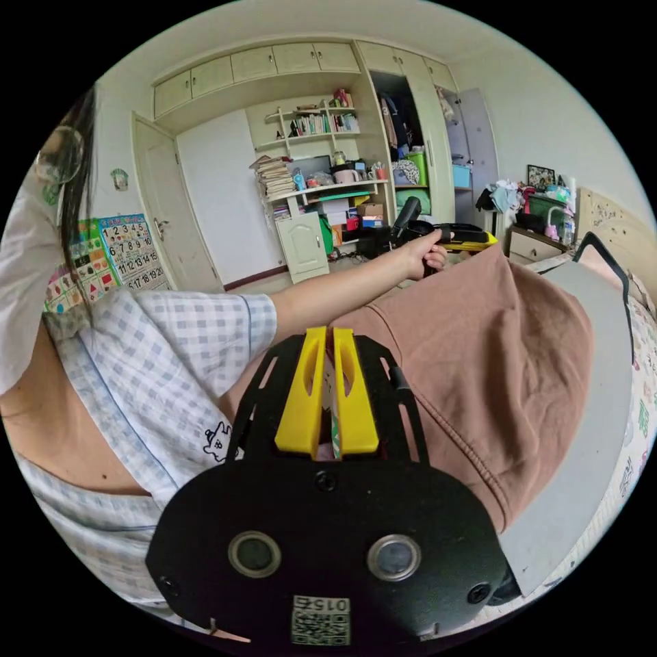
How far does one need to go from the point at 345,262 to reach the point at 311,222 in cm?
75.5

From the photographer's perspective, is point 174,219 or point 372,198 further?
point 372,198

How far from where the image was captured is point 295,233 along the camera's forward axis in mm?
1801

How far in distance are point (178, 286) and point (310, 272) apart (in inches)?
52.84

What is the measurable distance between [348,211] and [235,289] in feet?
5.95

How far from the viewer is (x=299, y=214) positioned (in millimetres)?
1767

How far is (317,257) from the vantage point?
2.02 m

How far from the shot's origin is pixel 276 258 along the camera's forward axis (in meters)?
2.46

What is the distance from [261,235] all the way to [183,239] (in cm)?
98.5

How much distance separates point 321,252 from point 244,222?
3.630ft

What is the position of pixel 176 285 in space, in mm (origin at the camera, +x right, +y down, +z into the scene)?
(-1321, -408, 1338)

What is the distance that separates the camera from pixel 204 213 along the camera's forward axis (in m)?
1.84

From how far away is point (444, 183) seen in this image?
1.65 meters

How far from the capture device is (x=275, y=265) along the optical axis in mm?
2517

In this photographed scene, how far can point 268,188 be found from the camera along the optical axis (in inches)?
58.48

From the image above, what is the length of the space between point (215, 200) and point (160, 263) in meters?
1.24

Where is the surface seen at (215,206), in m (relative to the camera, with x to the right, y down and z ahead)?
(-1.392, -1.544, 1.843)

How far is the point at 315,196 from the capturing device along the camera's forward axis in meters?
1.73

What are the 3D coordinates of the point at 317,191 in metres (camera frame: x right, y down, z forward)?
(-0.120, -1.479, 1.723)
